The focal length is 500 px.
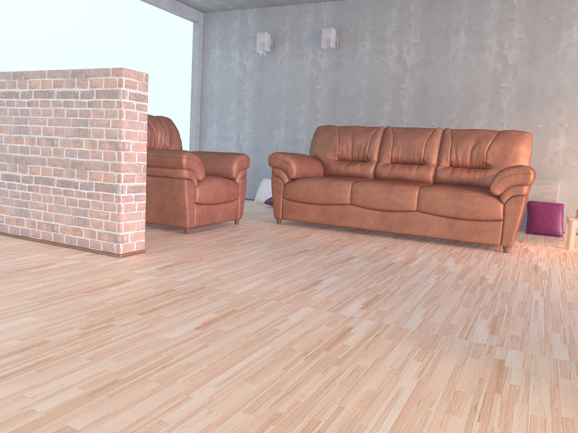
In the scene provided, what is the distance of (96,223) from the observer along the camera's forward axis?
292 cm

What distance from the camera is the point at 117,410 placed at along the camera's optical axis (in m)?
1.21

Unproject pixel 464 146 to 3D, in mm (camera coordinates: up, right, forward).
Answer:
(619, 1562, 4447)

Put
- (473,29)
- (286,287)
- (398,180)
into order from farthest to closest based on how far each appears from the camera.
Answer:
(473,29)
(398,180)
(286,287)

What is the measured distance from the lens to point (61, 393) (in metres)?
1.28

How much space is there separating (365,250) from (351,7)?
357cm

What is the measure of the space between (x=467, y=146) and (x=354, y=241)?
1453 mm

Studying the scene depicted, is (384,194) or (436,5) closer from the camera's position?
(384,194)

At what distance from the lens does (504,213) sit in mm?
3684

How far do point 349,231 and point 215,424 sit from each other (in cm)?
329

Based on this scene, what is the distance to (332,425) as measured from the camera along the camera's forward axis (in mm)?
1197

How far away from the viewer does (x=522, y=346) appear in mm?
1801

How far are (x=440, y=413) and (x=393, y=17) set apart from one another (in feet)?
17.1

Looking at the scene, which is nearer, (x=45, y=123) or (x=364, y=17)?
(x=45, y=123)

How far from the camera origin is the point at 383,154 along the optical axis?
4755 mm

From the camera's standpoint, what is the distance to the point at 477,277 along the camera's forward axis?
2.87 metres

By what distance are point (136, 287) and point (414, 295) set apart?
1.30m

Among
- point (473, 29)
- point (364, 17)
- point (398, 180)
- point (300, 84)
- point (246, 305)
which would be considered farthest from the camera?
point (300, 84)

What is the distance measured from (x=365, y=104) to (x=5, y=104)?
3.86m

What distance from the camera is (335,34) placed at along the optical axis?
5899mm

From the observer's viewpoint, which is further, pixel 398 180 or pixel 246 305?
pixel 398 180

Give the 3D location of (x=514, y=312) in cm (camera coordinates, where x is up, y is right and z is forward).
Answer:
(-42, 100, 222)

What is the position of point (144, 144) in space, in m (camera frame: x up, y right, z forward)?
(0.42, -0.85, 2.93)
